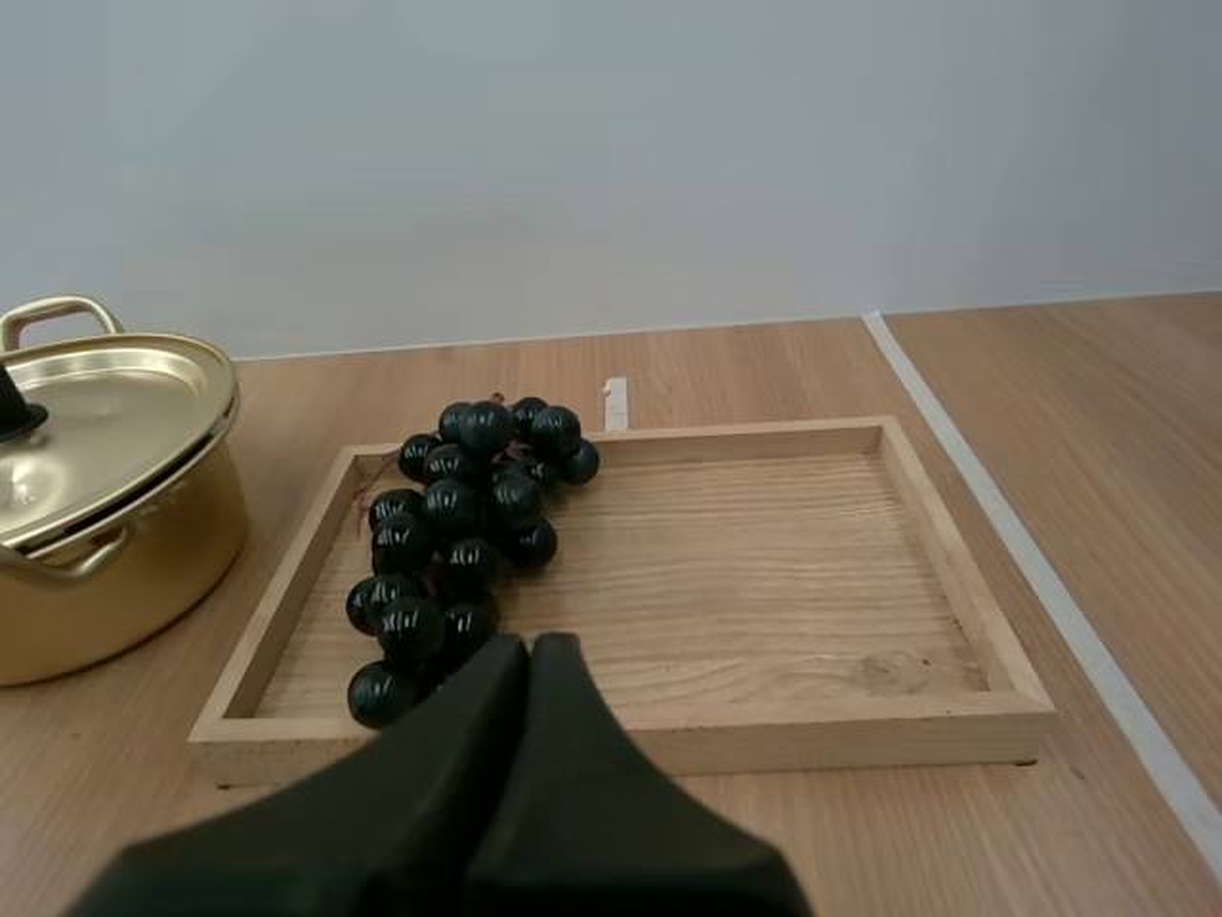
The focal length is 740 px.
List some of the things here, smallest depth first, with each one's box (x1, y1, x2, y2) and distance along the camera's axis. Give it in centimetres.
1. gold metal pot: [0, 298, 246, 684]; 25.2 cm
2. black grape bunch: [346, 395, 600, 730]; 25.4 cm
3. wooden tray: [191, 418, 1054, 785]; 27.5 cm

